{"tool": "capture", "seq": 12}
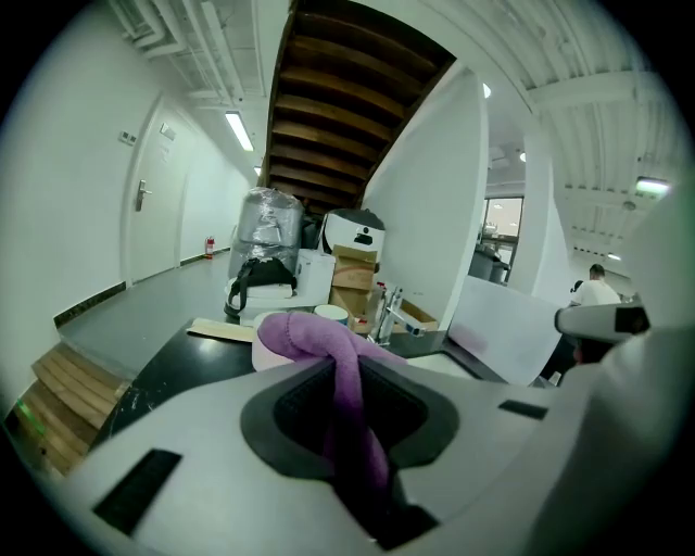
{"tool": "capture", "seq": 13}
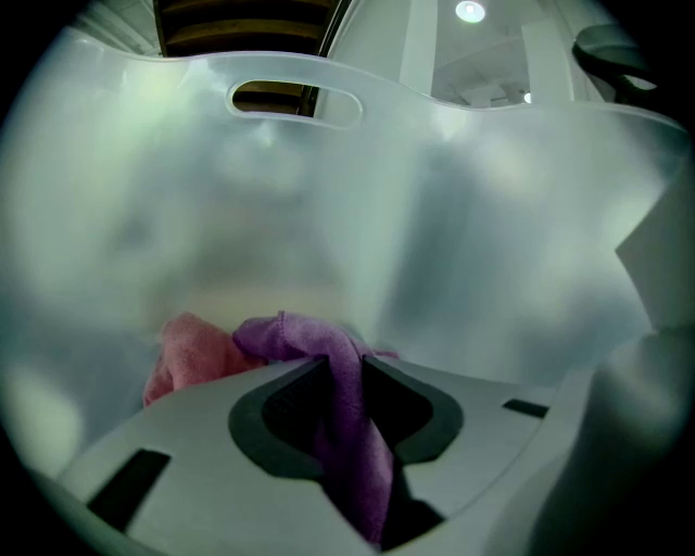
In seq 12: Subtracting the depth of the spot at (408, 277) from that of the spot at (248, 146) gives 1.0 metres.
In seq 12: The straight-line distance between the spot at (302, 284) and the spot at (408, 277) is 0.8 metres.
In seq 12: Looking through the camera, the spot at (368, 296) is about 1.2 metres away.
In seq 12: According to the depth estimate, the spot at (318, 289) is 1.0 metres from the camera.
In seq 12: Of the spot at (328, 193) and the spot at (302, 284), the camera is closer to the spot at (302, 284).
